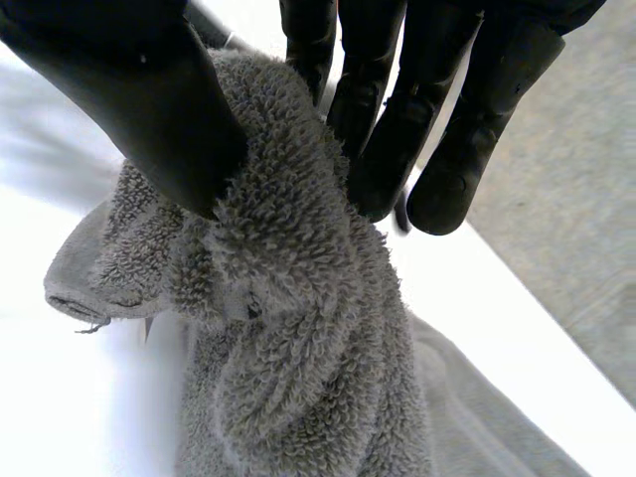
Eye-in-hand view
Operator: Please report the distance between the lens and the spot at <583, 154>. Round it.
Robot: approx. 0.66 m
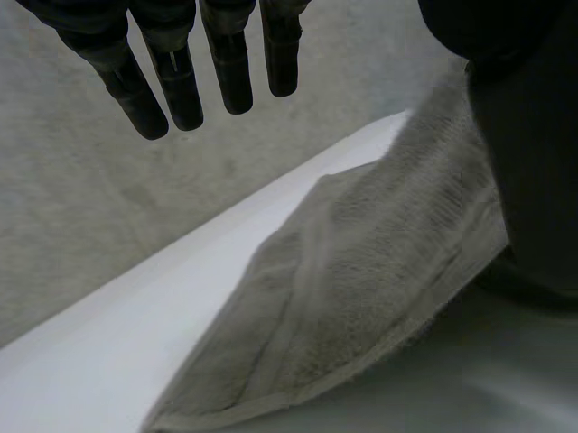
Operator: Please report the distance between the lens and the spot at <127, 235>. Round it.
Robot: approx. 0.60 m
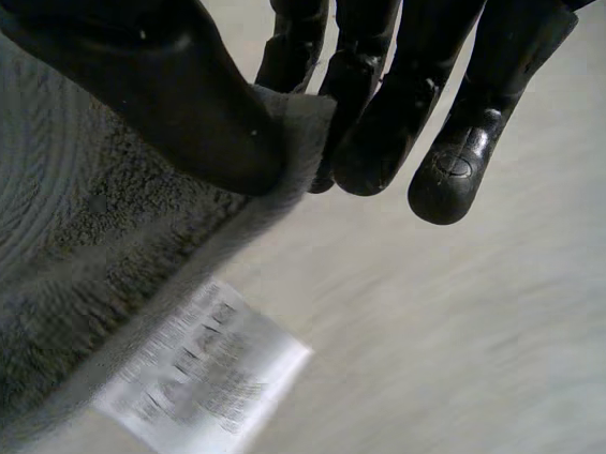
Operator: Please report the distance between the lens and the spot at <576, 309>. Round it.
Robot: approx. 0.66 m
